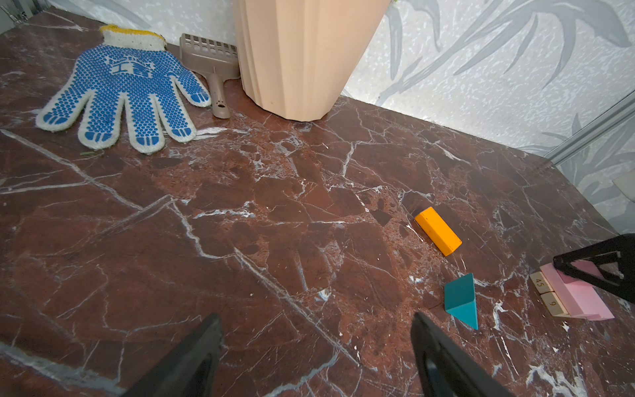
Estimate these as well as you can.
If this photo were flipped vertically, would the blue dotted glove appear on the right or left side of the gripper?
Left
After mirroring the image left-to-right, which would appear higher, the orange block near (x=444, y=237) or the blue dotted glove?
The blue dotted glove
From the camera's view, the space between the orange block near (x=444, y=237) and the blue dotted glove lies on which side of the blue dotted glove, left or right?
Right
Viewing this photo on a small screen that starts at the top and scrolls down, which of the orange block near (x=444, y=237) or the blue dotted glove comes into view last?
The orange block
